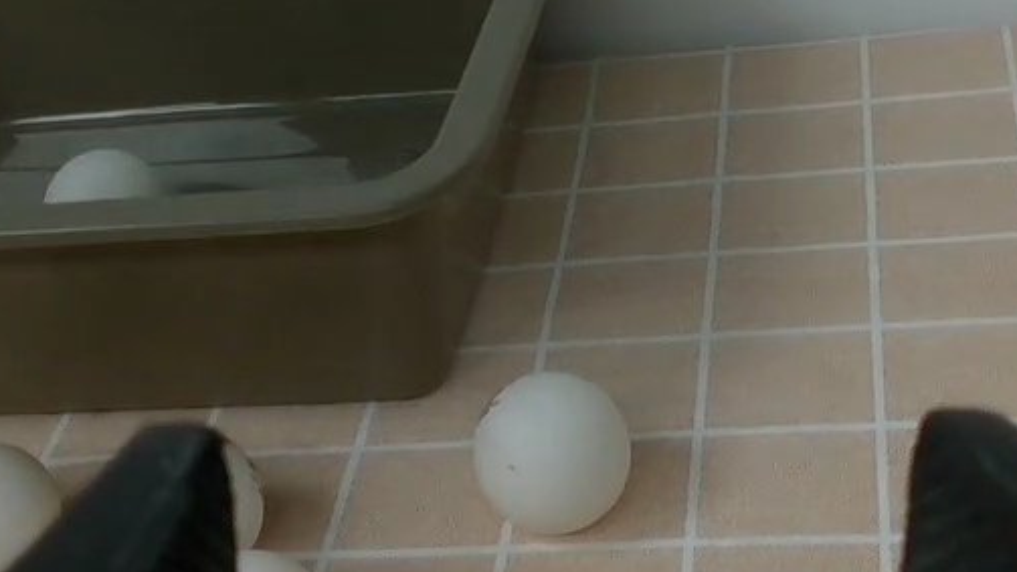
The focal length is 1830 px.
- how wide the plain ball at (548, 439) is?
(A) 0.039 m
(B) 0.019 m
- A
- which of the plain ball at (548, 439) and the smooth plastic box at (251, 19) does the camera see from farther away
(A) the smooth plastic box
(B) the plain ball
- A
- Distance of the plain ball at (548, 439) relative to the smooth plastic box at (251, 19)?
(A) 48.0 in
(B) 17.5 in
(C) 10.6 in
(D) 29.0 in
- C
